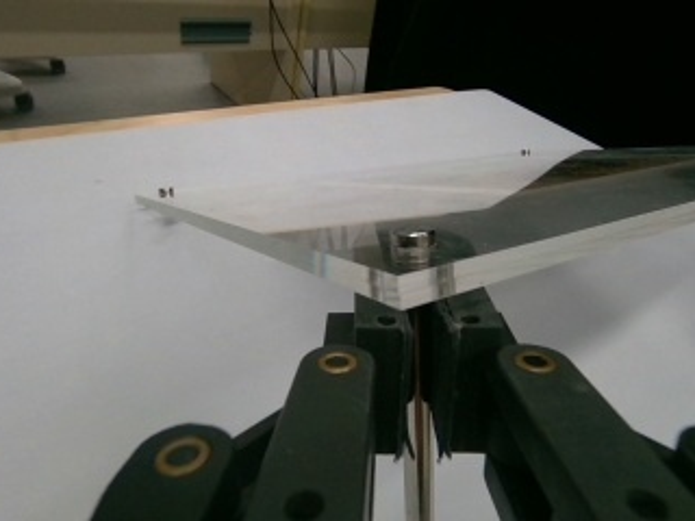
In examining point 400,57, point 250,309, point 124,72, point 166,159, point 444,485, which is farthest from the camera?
point 124,72

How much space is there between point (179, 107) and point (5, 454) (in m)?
1.756

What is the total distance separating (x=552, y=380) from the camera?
0.066 meters

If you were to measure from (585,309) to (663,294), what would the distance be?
0.070 meters

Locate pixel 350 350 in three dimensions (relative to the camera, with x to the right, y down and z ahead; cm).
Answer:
(0.1, 1.4, 7.6)

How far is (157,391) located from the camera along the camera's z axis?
0.609 feet

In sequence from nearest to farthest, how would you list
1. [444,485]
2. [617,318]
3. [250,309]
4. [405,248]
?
[405,248] → [444,485] → [250,309] → [617,318]

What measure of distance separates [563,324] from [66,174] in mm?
303

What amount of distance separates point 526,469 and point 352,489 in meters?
0.031

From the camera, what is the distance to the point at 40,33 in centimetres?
113.7

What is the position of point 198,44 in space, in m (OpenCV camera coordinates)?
(-0.421, -0.613, 1.343)

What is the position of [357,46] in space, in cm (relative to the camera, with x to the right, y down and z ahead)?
(3.3, -70.5, 155.1)

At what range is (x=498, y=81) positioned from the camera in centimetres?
103.0

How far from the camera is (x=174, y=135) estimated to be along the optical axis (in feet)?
1.143

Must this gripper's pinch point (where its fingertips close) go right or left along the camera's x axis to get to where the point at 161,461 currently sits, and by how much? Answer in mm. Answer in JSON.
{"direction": "left", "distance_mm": 34}

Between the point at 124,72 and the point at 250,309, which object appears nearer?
the point at 250,309

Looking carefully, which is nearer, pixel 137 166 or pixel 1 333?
pixel 1 333

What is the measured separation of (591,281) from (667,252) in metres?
0.094

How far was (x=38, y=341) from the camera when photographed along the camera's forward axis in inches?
7.63

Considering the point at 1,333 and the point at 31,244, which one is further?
the point at 31,244

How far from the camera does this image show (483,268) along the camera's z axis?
79mm

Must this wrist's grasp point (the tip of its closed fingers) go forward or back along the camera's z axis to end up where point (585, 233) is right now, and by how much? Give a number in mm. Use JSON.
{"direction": "back", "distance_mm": 25}

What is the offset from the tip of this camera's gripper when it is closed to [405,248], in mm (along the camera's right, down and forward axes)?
(-2, -10, -25)

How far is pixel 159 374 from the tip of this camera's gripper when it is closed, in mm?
125

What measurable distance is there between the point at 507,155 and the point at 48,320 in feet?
1.117

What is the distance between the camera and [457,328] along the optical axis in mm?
76

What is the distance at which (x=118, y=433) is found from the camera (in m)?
0.171
